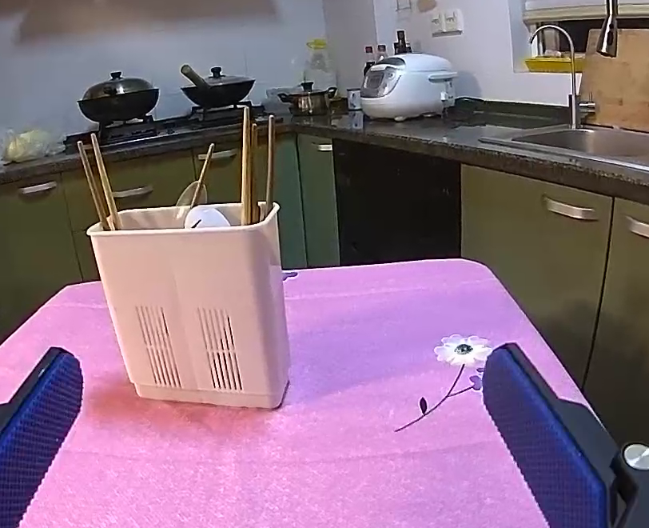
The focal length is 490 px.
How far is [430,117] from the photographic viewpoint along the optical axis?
1.612 m

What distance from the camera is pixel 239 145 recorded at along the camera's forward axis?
1735 millimetres

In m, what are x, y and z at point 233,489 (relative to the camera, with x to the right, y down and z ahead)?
(-0.059, 0.156, 0.310)

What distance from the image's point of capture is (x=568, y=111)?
135.2 centimetres

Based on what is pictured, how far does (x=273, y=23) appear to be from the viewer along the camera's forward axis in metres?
2.196

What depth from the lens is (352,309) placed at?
54.9 cm

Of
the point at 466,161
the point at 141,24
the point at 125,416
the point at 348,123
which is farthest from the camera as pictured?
the point at 141,24

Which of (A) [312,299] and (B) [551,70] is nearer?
(A) [312,299]

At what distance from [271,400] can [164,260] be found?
14.3cm

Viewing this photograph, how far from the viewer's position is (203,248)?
33.9 centimetres

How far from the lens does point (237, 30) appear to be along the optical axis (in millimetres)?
2126

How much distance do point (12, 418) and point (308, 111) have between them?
6.804 ft

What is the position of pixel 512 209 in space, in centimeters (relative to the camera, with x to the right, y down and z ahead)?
(39.2, -10.6, 96.7)

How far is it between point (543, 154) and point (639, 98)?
19.72 inches

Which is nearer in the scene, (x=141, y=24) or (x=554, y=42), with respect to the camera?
(x=554, y=42)

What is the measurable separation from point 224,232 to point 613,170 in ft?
2.358

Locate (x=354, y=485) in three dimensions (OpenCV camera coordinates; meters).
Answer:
(0.023, 0.149, 0.310)

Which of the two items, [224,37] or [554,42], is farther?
[224,37]

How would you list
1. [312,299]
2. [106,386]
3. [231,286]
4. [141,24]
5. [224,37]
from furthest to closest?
[224,37] > [141,24] > [312,299] > [106,386] > [231,286]

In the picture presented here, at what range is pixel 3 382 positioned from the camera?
421 millimetres

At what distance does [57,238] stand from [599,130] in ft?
5.668

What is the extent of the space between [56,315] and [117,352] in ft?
0.500

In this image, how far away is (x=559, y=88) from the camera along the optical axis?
1.357 m
